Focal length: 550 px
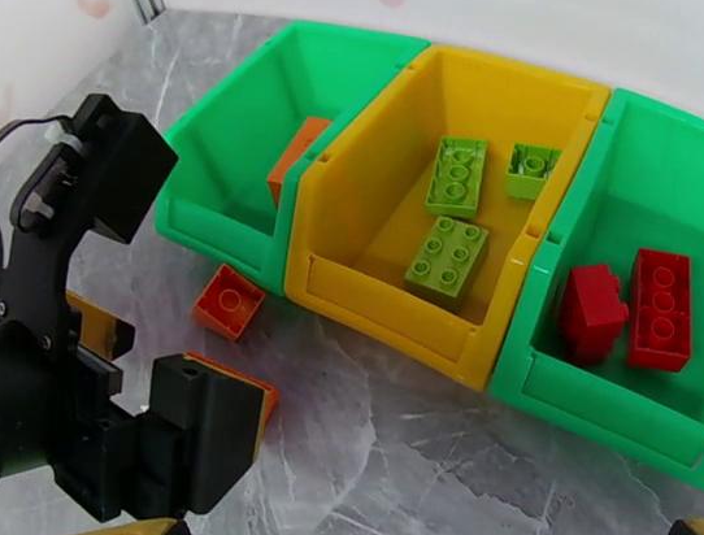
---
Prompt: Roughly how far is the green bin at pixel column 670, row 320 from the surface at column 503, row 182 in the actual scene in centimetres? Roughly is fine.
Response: 14

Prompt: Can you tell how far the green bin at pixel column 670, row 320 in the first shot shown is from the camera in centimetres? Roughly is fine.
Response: 25

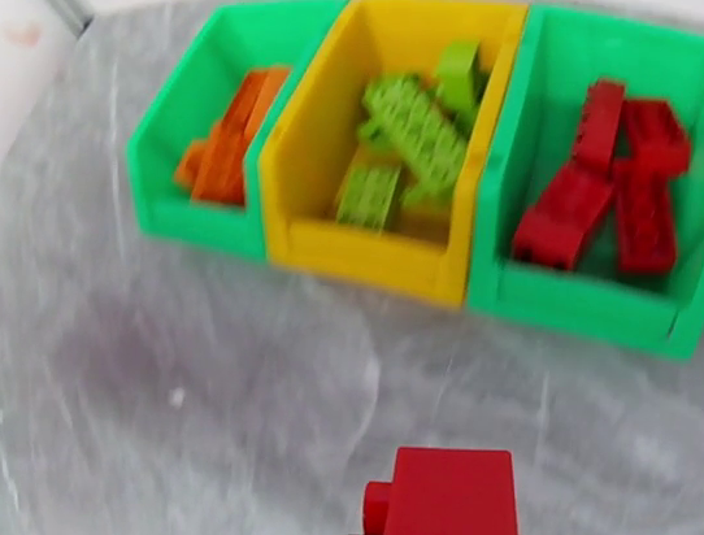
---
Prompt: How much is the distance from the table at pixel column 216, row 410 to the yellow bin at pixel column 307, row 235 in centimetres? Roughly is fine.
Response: 13

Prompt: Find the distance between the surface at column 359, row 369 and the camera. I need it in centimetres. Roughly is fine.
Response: 31

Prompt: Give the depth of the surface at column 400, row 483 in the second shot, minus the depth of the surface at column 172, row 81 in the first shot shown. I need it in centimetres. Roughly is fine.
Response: -45

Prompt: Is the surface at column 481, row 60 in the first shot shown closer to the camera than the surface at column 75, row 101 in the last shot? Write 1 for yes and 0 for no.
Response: 1

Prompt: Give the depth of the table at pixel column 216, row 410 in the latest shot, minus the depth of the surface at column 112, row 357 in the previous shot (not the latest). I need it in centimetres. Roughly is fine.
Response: 5

